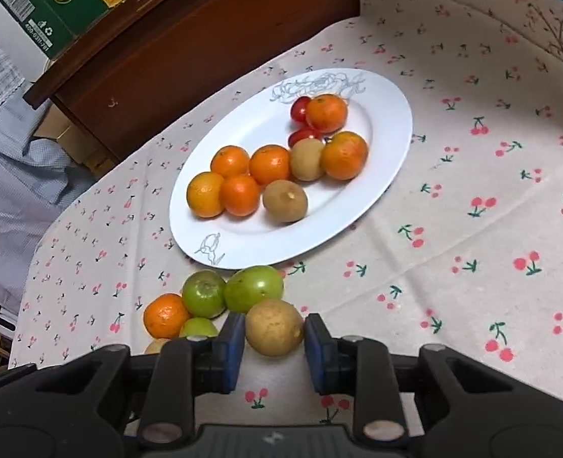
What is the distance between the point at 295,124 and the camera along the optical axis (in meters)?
0.31

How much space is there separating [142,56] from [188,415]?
43.9 centimetres

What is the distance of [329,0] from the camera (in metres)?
0.37

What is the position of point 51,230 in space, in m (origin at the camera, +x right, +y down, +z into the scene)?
(-0.331, 0.002, 0.471)

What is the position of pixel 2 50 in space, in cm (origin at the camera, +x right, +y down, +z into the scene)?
(-62.0, -40.2, 60.1)

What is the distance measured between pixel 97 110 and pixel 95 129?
0.03 metres

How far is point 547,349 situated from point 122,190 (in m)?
0.43

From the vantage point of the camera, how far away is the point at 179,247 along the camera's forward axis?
294 millimetres

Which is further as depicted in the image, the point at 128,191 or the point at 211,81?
the point at 211,81

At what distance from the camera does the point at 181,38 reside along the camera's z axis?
389 millimetres

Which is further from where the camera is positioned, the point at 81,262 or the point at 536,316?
the point at 81,262

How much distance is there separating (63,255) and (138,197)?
0.435 feet

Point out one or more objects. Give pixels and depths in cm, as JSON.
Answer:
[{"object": "white plate", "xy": [384, 105], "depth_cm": 25.7}, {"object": "wooden headboard", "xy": [202, 19], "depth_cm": 37.6}, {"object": "cherry-print tablecloth", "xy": [530, 247], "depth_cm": 15.4}]

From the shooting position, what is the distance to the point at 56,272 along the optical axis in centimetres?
39.2

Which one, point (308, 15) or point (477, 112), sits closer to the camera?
point (477, 112)

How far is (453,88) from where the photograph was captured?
0.25 meters

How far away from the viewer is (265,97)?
1.130 feet

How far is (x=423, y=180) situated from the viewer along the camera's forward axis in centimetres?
21.6
